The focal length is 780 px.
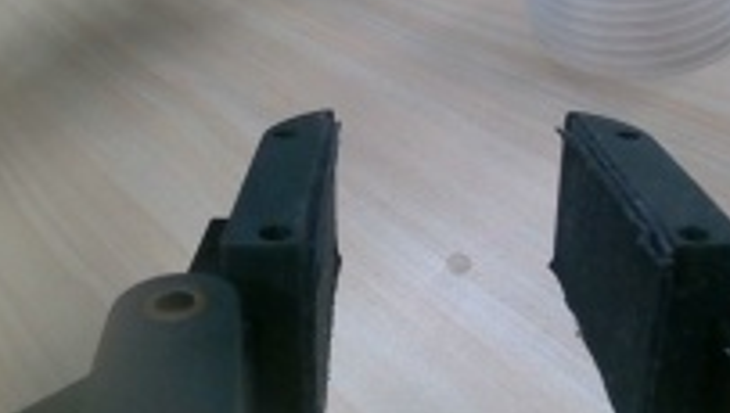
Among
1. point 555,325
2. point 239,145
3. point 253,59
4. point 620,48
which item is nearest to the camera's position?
point 555,325

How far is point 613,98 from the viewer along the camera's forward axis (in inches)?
8.47

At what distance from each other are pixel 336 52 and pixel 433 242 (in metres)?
0.090

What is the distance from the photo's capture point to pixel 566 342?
0.176 meters

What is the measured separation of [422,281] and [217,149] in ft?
0.294

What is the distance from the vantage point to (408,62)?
24.9 cm

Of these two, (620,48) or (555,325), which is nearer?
(555,325)

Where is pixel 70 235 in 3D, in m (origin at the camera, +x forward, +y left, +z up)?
(0.245, 0.091, -0.008)

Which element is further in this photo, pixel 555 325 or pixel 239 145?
pixel 239 145

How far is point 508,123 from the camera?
0.221 m

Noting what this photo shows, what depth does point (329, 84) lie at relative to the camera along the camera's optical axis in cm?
25.4

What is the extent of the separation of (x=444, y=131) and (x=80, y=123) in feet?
0.448

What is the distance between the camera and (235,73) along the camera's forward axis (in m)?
0.272

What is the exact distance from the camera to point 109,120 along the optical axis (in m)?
0.276

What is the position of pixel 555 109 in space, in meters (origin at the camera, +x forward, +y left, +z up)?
(0.219, -0.054, 0.028)

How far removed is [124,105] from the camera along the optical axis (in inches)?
11.03

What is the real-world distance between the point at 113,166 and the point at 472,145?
4.74 inches

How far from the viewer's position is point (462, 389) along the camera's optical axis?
0.177m

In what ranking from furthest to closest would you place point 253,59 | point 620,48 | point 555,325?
point 253,59 > point 620,48 > point 555,325

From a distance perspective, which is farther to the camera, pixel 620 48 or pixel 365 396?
pixel 620 48

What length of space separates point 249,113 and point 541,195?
104mm

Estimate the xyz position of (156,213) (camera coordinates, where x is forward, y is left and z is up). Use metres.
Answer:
(0.240, 0.063, -0.002)
